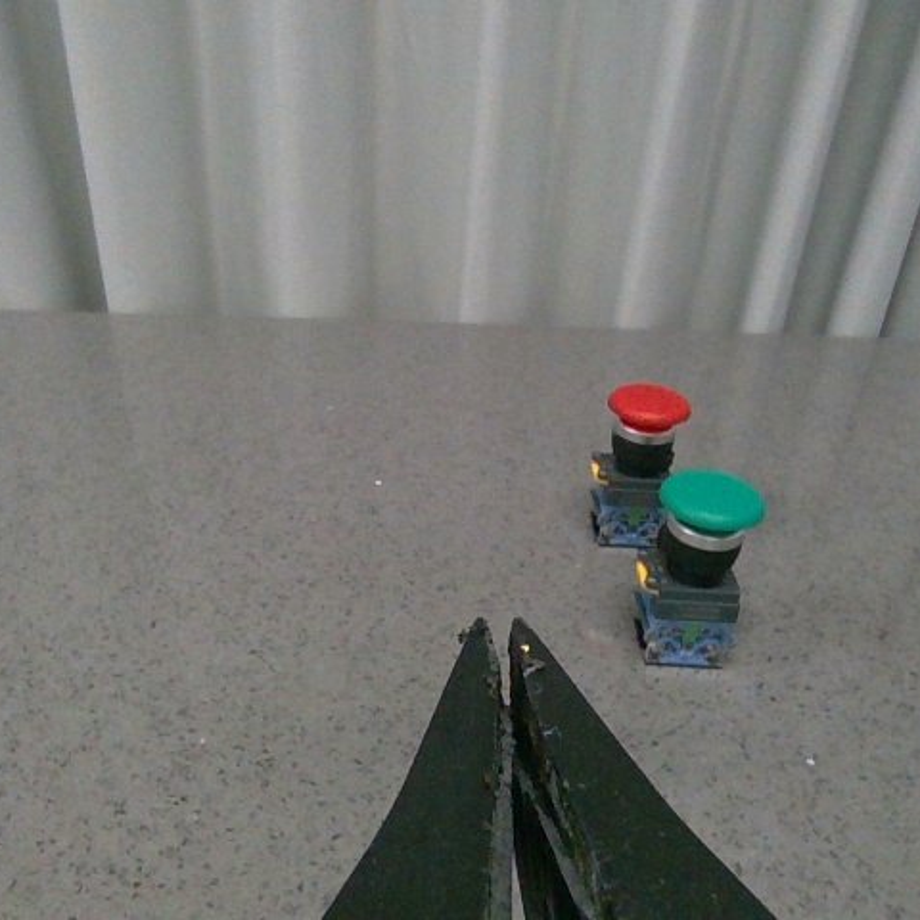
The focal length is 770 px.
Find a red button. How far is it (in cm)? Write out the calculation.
Pixel: (648, 407)
Edge pixels: (610, 408), (690, 408)
Span in pixels = 690 − 610 = 80 px
Physical span ≈ 3.6 cm
Distance = focal length × physical span / span in pixels = 770 × 3.6 / 80 = 34.6 cm
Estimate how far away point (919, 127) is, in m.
0.596
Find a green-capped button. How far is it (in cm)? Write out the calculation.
Pixel: (708, 499)
Edge pixels: (662, 502), (763, 502)
Span in pixels = 763 − 662 = 101 px
Physical span ≈ 3.5 cm
Distance = focal length × physical span / span in pixels = 770 × 3.5 / 101 = 26.7 cm
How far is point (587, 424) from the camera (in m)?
0.497
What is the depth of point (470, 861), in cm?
6.1
